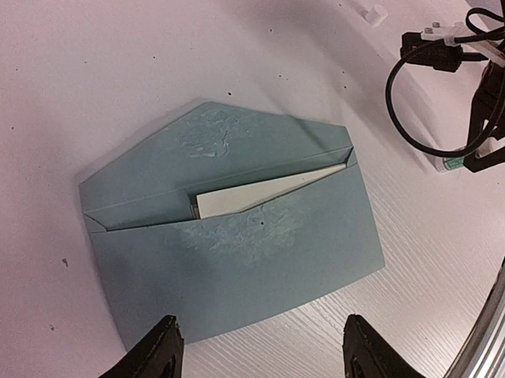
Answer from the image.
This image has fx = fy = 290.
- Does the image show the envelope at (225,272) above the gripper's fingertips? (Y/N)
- Y.
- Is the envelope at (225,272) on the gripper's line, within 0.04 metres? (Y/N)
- N
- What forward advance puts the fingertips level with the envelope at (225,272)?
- The along-axis distance from the fingertips to the envelope at (225,272) works out to 9.1 centimetres.
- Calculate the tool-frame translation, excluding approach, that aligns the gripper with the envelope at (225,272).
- Aligning the claw with the envelope at (225,272) in the end effector's frame takes 2.9 centimetres left and 5.6 centimetres down.
